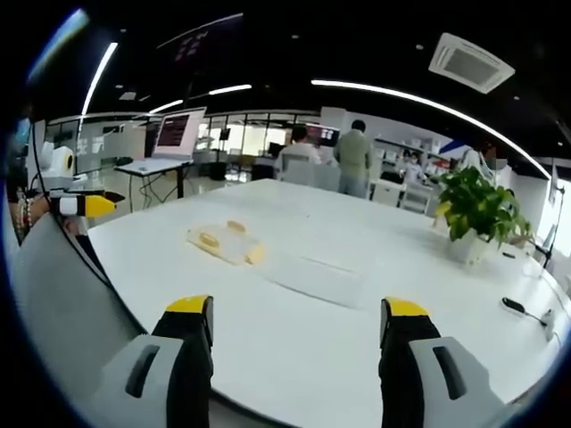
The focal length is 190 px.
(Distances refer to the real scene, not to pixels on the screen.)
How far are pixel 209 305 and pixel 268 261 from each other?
28.8cm

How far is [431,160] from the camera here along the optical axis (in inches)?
165.10

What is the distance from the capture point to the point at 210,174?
15.350 ft

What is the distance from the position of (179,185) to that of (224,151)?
15.397 ft

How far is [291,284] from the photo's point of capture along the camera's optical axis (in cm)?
32.0

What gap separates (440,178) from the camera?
522 millimetres

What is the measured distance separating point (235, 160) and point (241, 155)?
0.653ft

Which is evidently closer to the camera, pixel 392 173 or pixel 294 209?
pixel 294 209

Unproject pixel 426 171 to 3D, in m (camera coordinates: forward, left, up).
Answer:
(4.324, -3.809, 1.310)

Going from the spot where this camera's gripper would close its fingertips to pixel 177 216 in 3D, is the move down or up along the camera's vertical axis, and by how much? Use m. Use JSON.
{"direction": "up", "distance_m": 0.059}

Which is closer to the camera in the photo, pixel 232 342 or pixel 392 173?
pixel 232 342

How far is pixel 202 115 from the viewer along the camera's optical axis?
668 mm

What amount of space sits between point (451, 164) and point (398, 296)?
4.122 m

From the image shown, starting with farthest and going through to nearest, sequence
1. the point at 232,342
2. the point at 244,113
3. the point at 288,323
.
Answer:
the point at 244,113, the point at 288,323, the point at 232,342

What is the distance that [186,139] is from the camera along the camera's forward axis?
2.254 feet

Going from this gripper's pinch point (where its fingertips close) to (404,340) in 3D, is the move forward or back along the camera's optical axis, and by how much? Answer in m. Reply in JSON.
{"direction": "back", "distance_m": 0.069}

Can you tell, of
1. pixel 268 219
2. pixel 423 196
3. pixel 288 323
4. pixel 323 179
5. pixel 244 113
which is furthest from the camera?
pixel 244 113

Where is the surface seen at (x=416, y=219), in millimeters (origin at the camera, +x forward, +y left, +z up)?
(885, -680, -13)

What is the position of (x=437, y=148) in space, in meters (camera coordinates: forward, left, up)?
(4.057, -4.231, 2.018)

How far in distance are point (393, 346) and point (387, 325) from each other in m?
0.015

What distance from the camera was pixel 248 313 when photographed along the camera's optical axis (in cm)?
24.2

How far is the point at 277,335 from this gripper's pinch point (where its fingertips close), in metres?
0.135

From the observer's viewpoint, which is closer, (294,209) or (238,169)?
(294,209)

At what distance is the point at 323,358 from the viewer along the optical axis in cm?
18.4

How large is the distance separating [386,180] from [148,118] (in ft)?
23.222

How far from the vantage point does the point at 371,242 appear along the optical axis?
1.727ft

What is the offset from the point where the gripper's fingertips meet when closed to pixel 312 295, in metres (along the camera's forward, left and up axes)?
(0.171, -0.022, -0.077)
